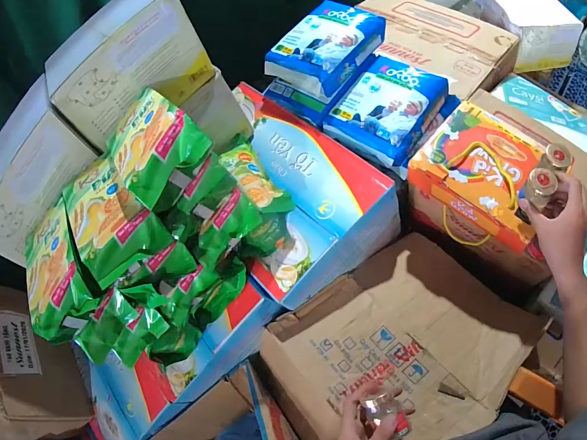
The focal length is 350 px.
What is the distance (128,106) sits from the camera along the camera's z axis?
48.1cm

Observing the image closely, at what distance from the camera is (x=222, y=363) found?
571mm

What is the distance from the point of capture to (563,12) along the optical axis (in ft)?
2.122

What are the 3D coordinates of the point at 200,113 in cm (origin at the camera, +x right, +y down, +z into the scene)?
(-17.4, -18.6, 58.4)

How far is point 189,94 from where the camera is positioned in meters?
0.564

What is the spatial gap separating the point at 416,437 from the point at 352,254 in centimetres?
34.3

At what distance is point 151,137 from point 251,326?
1.160 ft

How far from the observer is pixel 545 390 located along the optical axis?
394 mm

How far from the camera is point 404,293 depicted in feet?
2.025

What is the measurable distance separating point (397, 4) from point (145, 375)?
1169 millimetres

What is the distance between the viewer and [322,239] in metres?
0.572

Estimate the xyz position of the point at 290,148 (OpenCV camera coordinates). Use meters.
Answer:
(-0.010, -0.142, 0.685)

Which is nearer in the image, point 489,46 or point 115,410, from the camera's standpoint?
point 115,410

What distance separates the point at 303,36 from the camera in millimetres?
661

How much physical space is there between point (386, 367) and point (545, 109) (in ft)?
2.333

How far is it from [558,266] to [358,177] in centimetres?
36.2

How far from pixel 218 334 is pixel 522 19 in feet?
3.494

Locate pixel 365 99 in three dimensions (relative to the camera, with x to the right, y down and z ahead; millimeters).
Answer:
(132, -240, 645)

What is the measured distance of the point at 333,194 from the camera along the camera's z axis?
1.979 feet
